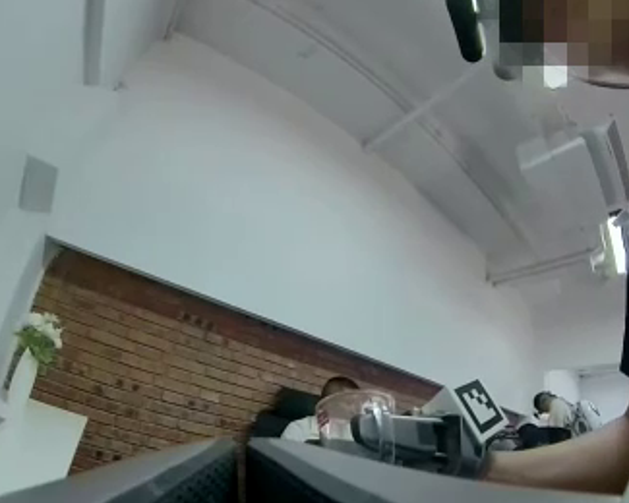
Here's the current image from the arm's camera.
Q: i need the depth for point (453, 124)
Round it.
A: 2.3 m
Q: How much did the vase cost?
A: The photo can't tell me what the vase cost.
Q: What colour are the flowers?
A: The flowers are white.
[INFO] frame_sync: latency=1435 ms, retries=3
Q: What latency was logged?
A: The logged latency was 1435 ms.
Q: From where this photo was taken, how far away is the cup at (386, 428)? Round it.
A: 0.2 m
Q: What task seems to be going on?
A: Handling a clear cup with a gripper
